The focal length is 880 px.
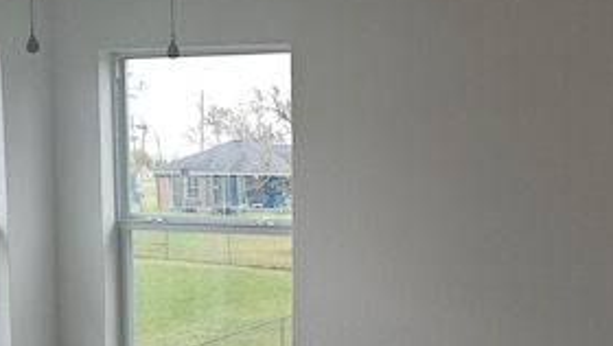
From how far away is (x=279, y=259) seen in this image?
10.6 ft

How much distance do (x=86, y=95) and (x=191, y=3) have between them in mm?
568

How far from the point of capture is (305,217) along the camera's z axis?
3.08 metres

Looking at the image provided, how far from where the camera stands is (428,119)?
2.88 m

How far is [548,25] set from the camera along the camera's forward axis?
8.91 ft

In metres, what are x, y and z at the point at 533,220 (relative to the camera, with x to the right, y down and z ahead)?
(0.71, 0.15, 2.72)

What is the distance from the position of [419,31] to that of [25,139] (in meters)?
1.54

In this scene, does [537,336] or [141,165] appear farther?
[141,165]

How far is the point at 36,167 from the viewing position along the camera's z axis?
11.3 ft

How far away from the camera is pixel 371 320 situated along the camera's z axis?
117 inches

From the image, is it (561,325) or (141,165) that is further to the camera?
(141,165)

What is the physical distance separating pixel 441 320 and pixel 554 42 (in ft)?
3.14

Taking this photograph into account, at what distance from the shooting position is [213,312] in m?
3.38

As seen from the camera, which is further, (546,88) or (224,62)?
(224,62)

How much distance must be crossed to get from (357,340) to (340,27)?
107cm

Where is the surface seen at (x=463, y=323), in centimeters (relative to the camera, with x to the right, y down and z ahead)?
(51, 49, 282)

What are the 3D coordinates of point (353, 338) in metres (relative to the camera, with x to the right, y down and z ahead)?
(0.16, 0.57, 3.00)

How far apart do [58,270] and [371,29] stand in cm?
158

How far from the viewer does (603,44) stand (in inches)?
104

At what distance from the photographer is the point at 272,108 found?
3.24m

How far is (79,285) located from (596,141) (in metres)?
2.04
